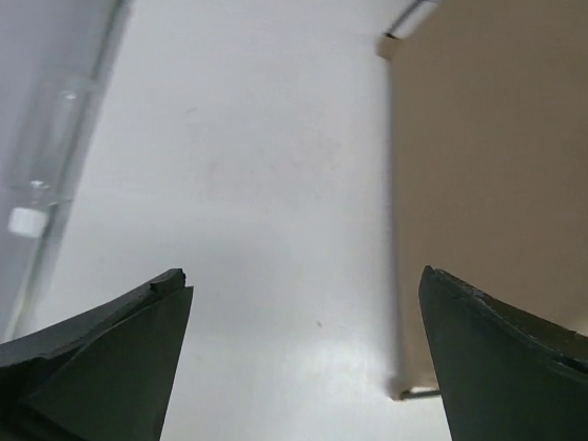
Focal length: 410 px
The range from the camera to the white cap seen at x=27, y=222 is 0.435 meters.
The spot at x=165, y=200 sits 0.470 meters from the camera.
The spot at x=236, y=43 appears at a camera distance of 0.517 meters.
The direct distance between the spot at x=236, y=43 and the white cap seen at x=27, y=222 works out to 0.312 meters.
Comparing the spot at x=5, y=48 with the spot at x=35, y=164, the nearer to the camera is the spot at x=5, y=48.
